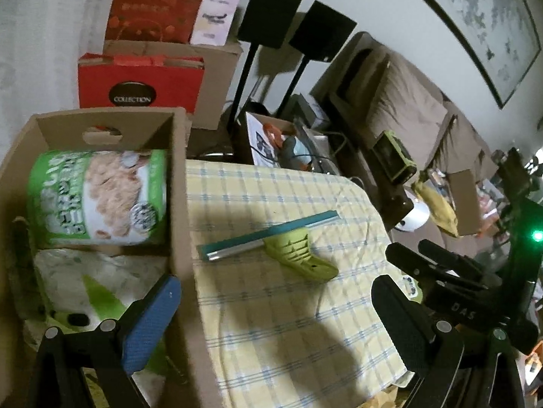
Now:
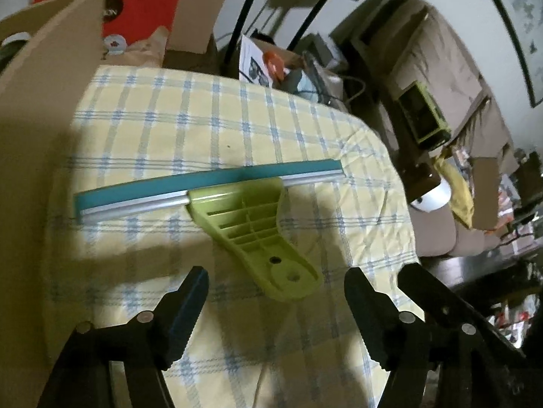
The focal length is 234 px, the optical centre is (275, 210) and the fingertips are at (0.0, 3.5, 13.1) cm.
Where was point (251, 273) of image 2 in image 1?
[305, 273]
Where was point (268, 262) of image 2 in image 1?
[310, 267]
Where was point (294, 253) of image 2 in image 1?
[322, 262]
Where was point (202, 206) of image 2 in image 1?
[272, 245]
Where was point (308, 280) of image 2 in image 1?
[334, 273]
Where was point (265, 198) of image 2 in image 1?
[301, 237]
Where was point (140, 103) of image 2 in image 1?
[216, 188]
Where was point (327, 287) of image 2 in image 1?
[341, 282]
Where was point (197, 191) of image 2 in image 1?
[267, 238]
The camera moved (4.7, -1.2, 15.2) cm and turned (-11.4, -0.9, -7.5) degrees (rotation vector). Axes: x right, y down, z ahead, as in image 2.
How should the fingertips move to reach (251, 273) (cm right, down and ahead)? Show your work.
In image 1: (305, 273)
Lens distortion: small
Without the rotation = (305, 273) rotated by (11.4, 0.9, 7.5) degrees = (302, 229)
Shift in x = 302 - 251 = 51 px
Pixels from centre = 302 - 275 = 27 px
Depth = (focal length * move right - pixels from centre * move ahead) / shift = (234 * 4.7 - 27 * 15.2) / 51 = (1099.8 - 410.4) / 51 = 689.4 / 51 = 13.5 cm
Right of the camera = (x - centre x) * depth / focal length = (251 - 275) * 13.5 / 234 = -1.4 cm
Down from the camera = (y - centre y) * depth / focal length = (273 - 210) * 13.5 / 234 = 3.6 cm
From the fingertips = (right, down, depth) - fingertips = (-1.4, 3.6, 13.5) - (0.0, 3.5, 13.1) = (-1.4, 0.1, 0.4) cm
Would closing now pinch that exact spot? yes
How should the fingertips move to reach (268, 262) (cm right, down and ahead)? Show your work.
In image 1: (310, 267)
Lens distortion: small
Without the rotation = (310, 267) rotated by (11.4, 0.9, 7.5) degrees = (308, 224)
Shift in x = 308 - 268 = 40 px
Pixels from centre = 308 - 275 = 33 px
Depth = (focal length * move right - pixels from centre * move ahead) / shift = (234 * 4.7 - 33 * 15.2) / 40 = (1099.8 - 501.6) / 40 = 598.2 / 40 = 15.0 cm
Right of the camera = (x - centre x) * depth / focal length = (268 - 275) * 15.0 / 234 = -0.4 cm
Down from the camera = (y - centre y) * depth / focal length = (262 - 210) * 15.0 / 234 = 3.3 cm
From the fingertips = (right, down, depth) - fingertips = (-0.4, 3.3, 15.0) - (0.0, 3.5, 13.1) = (-0.4, -0.2, 1.9) cm
Would closing now pinch that exact spot? no
